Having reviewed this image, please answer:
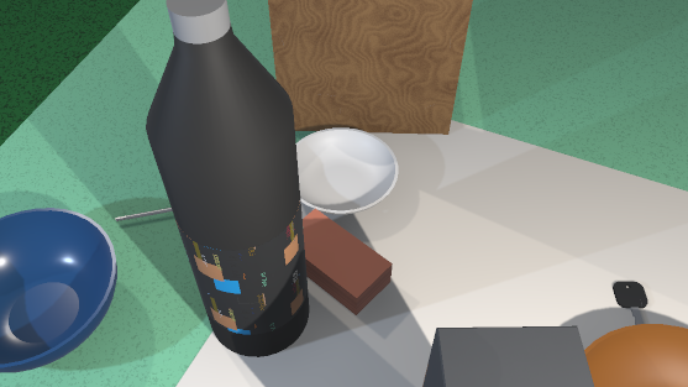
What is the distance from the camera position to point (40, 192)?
2.117ft

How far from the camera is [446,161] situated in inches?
26.47

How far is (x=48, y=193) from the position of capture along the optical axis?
2.113 ft

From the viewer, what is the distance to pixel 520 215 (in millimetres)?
626

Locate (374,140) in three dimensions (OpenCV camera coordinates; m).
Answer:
(0.031, -0.054, 0.659)

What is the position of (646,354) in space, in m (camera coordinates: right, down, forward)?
(0.238, 0.127, 0.511)

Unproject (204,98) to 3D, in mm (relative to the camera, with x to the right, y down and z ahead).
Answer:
(-74, -50, 335)

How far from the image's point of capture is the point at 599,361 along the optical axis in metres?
0.502

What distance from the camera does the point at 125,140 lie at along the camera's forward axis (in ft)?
2.276

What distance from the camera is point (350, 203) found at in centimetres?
63.0

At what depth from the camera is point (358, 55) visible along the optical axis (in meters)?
0.621

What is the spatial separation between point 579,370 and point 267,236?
201mm

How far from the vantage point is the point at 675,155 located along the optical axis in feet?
2.228

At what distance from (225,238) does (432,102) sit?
0.335m
